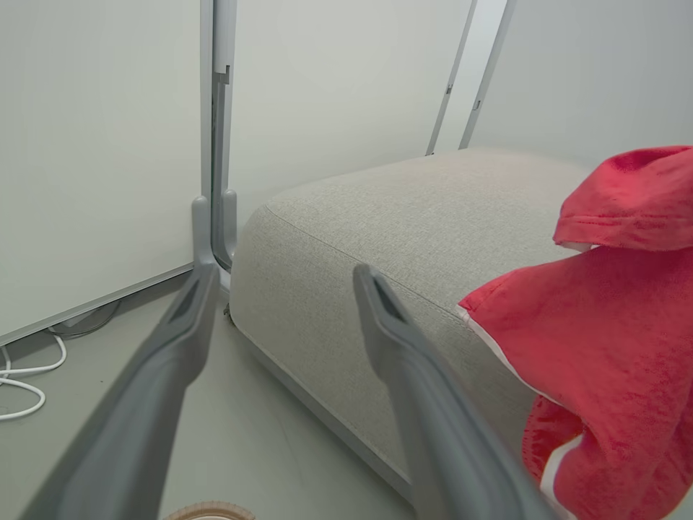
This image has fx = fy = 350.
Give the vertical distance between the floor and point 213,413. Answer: Roughly 0.0 cm
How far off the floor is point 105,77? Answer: Roughly 47.7 cm
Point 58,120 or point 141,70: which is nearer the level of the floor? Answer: Point 58,120
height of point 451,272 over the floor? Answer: Roughly 35.6 cm
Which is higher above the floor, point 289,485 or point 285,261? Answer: Point 285,261
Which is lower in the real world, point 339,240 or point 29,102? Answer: Point 339,240
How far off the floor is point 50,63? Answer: Roughly 49.6 cm
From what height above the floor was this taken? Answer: Roughly 55.1 cm
